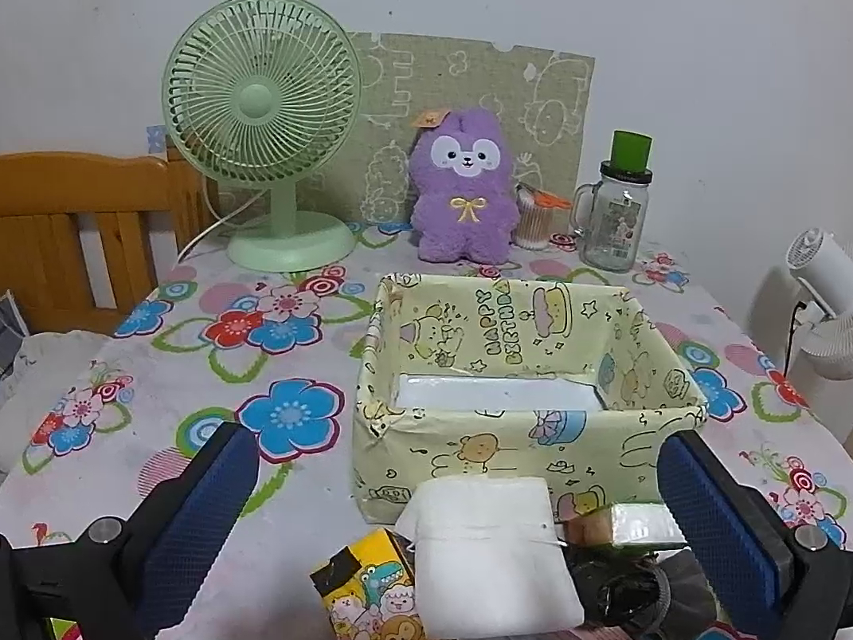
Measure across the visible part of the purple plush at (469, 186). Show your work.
Physical size ≈ 12.7 cm
Edges: (418, 190), (514, 184)
Size in the image = √((514 - 418)² + (190 - 184)²) = 96 px
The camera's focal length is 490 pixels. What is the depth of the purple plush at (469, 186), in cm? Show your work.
Distance from the camera = focal length × physical size / size in the image = 490 × 12.7 / 96 = 64.8 cm
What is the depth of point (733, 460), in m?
0.335
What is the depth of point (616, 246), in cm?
63.5
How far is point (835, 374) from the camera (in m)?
0.668
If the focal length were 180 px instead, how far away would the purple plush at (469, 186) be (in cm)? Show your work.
Distance from the camera = focal length × physical size / size in the image = 180 × 12.7 / 96 = 23.8 cm
